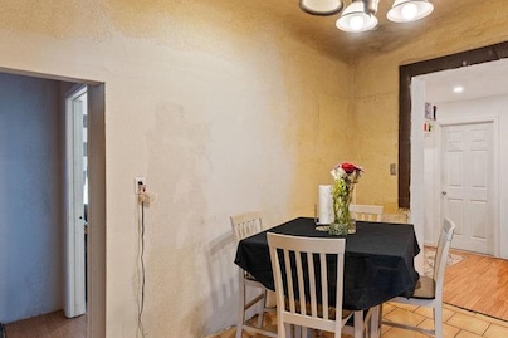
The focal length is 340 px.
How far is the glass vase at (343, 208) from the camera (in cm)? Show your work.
Edges: (341, 179), (341, 236)
Physical size ≈ 36.7 cm
Size in the image = 236 - 179 = 57 px
Depth = focal length · physical size / size in the image = 340 · 36.7 / 57 = 218.9 cm
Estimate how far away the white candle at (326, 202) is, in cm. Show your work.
Edges: (325, 184), (325, 225)
Physical size ≈ 27.6 cm
Size in the image = 225 - 184 = 41 px
Depth = focal length · physical size / size in the image = 340 · 27.6 / 41 = 228.9 cm
